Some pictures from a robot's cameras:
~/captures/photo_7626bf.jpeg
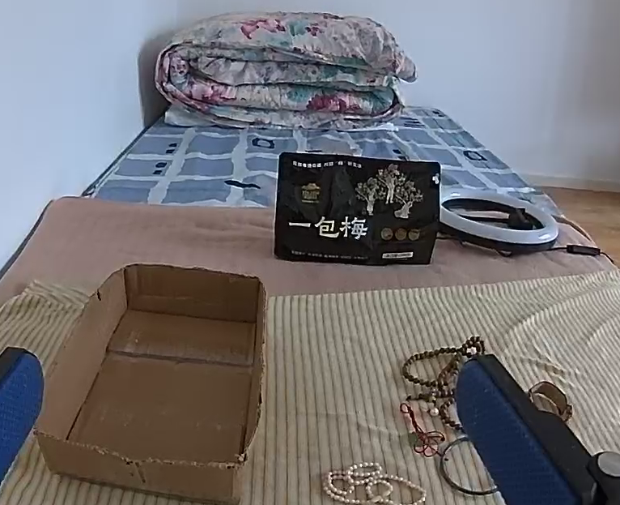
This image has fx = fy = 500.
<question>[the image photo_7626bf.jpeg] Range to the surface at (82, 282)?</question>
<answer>23.6 inches</answer>
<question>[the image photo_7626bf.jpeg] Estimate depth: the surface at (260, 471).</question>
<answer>15.5 inches</answer>
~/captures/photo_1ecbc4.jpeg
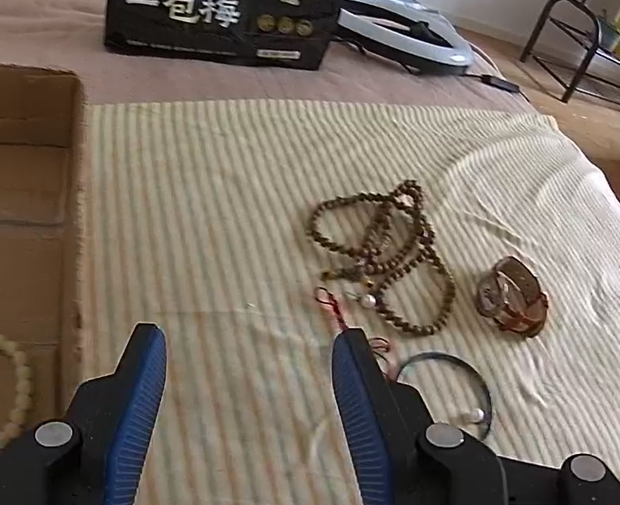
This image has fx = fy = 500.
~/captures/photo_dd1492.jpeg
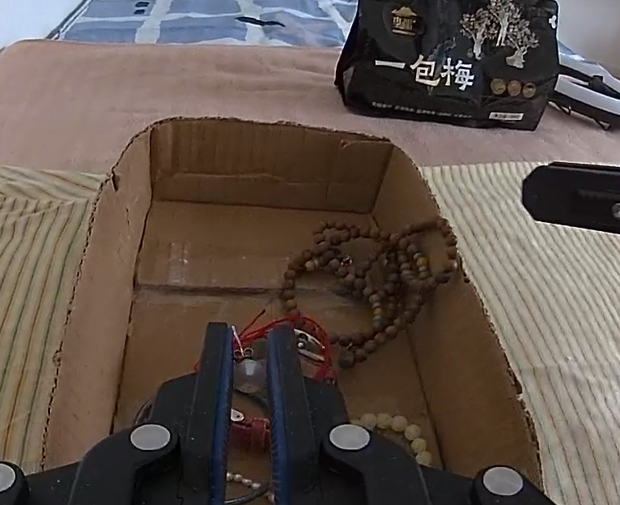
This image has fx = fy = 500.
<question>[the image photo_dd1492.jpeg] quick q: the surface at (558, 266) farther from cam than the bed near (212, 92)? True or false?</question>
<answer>false</answer>
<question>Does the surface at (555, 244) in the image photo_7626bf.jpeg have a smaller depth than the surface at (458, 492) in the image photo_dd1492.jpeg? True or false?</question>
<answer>false</answer>
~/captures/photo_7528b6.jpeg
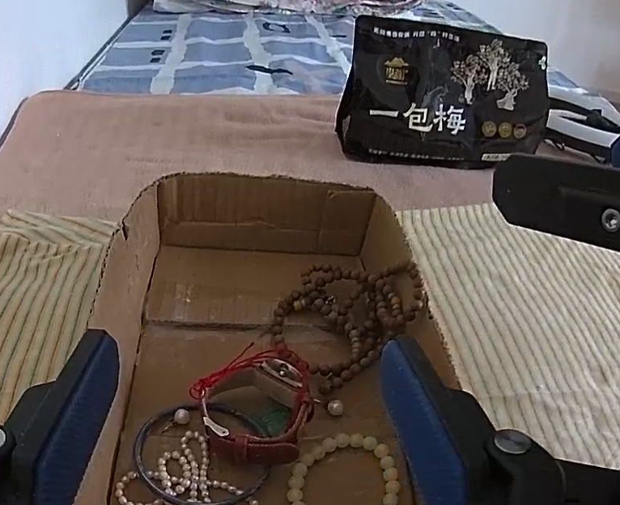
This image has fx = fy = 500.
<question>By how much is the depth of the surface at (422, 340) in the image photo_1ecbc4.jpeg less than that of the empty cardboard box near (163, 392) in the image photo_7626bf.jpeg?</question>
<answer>5.7 inches</answer>
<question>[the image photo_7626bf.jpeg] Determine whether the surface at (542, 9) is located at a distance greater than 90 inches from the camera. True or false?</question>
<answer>false</answer>
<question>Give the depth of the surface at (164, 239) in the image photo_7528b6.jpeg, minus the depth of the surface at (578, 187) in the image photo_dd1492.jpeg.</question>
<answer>8.5 inches</answer>
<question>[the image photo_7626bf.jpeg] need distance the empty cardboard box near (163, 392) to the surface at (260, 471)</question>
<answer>4.9 inches</answer>
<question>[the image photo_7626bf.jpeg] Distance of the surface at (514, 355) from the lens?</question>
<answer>21.4 inches</answer>
